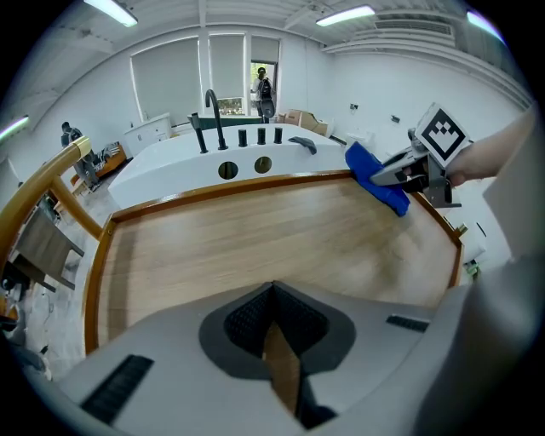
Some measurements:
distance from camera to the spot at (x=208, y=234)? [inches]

5.4 in

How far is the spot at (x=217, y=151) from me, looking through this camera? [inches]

22.4 in

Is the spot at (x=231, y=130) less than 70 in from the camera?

yep

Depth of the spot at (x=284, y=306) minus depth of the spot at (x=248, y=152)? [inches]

-20.9 in

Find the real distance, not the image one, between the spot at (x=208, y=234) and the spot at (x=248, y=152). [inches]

24.1 in

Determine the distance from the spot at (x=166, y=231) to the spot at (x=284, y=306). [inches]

6.4 in

